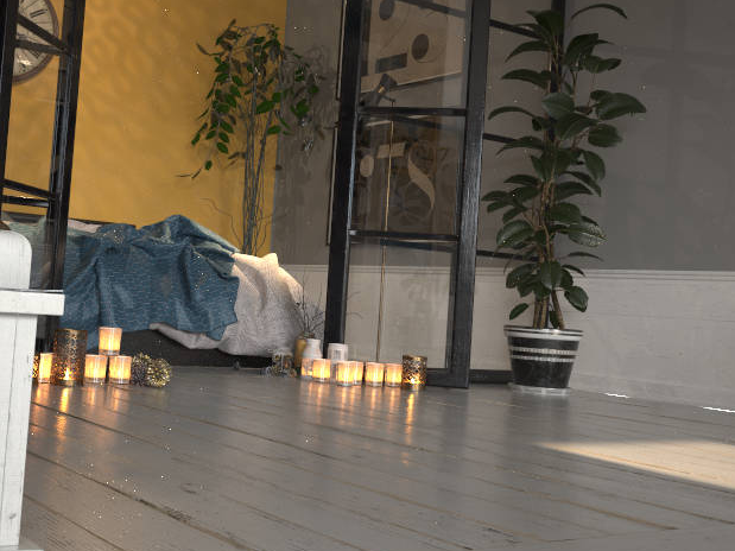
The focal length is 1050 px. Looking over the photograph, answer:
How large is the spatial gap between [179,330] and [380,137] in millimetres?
1244

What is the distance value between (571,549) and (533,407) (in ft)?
8.11

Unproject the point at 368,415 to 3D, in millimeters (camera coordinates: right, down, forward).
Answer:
(1, 431, 3283)

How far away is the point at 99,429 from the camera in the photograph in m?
2.47

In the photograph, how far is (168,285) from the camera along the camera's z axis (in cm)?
468

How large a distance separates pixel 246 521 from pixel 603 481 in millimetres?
983

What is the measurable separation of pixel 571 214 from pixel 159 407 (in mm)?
2200

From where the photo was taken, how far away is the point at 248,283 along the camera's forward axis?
4948mm

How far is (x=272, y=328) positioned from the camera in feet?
16.0

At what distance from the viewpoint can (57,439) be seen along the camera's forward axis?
222cm

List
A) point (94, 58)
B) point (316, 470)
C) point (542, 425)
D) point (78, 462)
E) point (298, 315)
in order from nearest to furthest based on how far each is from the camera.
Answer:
point (78, 462), point (316, 470), point (542, 425), point (298, 315), point (94, 58)

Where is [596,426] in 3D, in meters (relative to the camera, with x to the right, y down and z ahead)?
(0.73, 0.49, 3.48)

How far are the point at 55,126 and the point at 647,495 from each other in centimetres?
253

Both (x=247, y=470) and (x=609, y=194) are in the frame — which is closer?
(x=247, y=470)

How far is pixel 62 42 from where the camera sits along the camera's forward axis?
12.3 ft

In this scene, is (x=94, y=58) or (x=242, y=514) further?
(x=94, y=58)

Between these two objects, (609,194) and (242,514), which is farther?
(609,194)

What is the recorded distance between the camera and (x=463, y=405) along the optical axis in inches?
153

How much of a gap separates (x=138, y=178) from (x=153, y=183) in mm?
118

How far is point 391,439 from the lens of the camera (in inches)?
106

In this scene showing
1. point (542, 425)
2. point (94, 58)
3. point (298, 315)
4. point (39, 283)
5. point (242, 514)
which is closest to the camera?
point (242, 514)

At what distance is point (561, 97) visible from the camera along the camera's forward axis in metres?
4.54

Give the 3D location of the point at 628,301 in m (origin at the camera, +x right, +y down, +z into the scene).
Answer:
(1.24, 0.12, 5.14)
